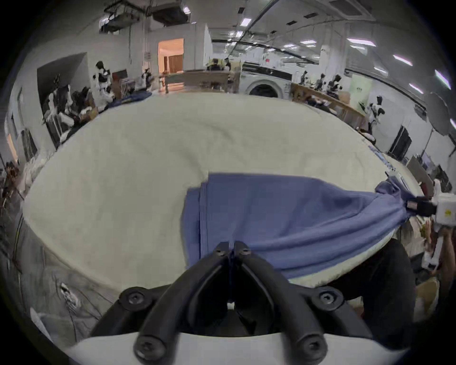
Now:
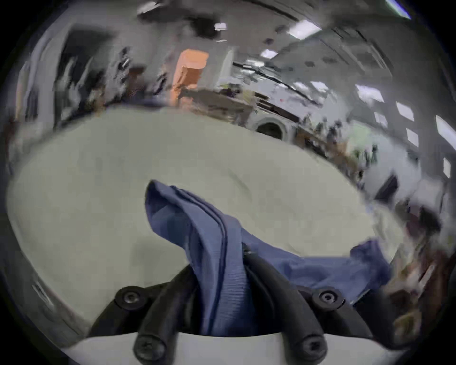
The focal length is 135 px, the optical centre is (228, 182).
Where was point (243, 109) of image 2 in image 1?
[233, 78]
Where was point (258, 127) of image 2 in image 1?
[250, 91]
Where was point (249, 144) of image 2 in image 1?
[238, 104]
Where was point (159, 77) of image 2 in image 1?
[142, 74]
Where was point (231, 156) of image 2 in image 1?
[218, 115]
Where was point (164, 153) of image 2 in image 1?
[153, 127]
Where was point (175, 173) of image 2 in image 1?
[162, 137]
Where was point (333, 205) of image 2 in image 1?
[336, 145]
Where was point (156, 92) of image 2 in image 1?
[144, 87]
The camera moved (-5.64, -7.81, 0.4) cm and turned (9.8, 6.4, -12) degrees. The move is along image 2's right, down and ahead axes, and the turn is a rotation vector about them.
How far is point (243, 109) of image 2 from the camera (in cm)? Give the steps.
In image 1: (233, 78)
Lens distortion: too large to triangulate
Depth by eye: about 141.5 cm
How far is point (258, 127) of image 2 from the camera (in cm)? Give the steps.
In image 1: (250, 91)
Lens distortion: too large to triangulate
Depth by eye: about 141.6 cm
